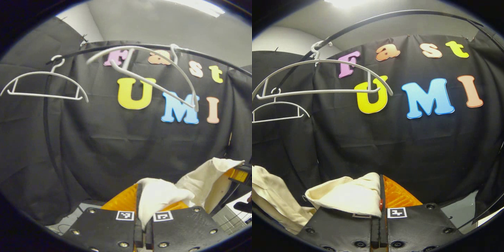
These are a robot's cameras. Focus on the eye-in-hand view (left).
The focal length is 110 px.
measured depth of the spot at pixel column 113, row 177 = 0.884 meters.
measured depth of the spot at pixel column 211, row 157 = 0.802 meters.
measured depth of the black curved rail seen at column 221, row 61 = 0.210 meters.
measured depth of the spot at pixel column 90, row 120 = 0.840 meters.
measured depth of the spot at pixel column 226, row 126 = 0.760 meters.
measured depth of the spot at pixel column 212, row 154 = 0.801 meters.
